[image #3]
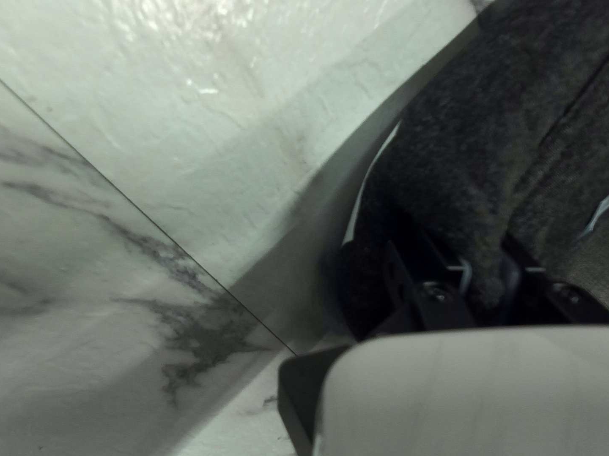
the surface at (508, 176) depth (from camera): 148 mm
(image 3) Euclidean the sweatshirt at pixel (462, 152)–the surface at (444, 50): 56 mm
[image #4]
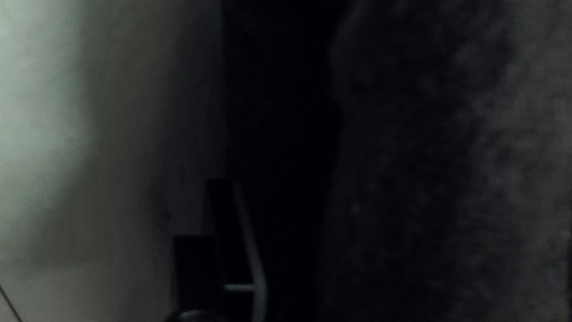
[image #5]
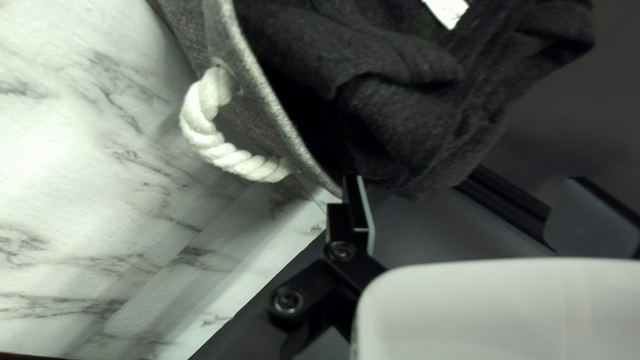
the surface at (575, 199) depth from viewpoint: 134 mm
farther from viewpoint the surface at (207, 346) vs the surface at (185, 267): The surface at (207, 346)
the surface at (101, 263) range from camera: 297 mm
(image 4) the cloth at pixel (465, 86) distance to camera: 95 mm
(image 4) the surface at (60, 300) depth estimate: 146 mm
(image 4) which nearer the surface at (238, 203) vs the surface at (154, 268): The surface at (238, 203)
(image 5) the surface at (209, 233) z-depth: 352 mm
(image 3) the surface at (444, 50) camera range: 183 mm
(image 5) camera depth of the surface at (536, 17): 229 mm
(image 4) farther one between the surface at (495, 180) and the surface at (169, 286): The surface at (169, 286)
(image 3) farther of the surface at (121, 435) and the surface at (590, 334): The surface at (121, 435)
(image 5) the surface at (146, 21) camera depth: 220 mm
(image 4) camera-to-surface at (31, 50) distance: 117 mm
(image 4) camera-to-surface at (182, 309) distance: 110 mm
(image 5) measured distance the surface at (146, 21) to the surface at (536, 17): 250 mm
